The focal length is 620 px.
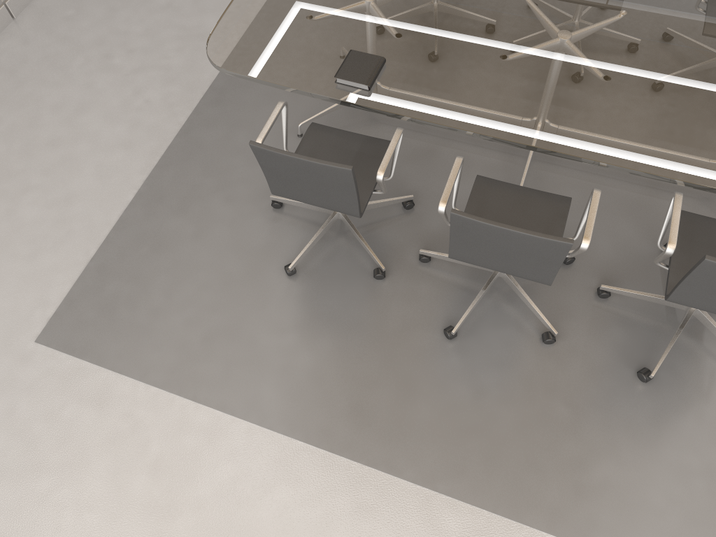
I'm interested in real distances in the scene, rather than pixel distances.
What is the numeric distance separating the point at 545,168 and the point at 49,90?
2939 millimetres

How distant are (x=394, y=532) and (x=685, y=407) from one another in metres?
1.30

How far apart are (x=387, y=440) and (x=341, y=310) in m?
0.64

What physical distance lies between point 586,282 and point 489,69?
1.07 m

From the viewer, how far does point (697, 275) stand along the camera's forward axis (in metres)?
2.11

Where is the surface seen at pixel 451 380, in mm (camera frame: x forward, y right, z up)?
(2666, 401, -479)

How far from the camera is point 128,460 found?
2.57 m

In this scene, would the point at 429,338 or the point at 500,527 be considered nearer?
the point at 500,527

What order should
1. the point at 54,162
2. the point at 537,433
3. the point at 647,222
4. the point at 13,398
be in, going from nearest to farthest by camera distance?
the point at 537,433, the point at 13,398, the point at 647,222, the point at 54,162

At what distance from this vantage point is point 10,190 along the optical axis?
3.35 m

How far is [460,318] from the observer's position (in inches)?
111

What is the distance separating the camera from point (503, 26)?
273 centimetres

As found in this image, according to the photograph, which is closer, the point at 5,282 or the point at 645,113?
the point at 645,113

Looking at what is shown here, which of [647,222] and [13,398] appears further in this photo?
[647,222]

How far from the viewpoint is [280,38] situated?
277 cm

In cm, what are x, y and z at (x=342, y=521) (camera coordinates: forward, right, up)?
(240, -6, -98)

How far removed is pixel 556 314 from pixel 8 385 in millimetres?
2478

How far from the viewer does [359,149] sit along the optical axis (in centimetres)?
280

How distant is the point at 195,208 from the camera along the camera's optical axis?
10.5 feet

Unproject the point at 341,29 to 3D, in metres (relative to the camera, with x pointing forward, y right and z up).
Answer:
(2.78, -0.07, 1.08)

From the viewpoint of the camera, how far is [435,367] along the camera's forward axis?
2.70 m

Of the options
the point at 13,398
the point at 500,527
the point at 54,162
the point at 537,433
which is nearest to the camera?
the point at 500,527

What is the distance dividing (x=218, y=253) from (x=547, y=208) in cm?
156
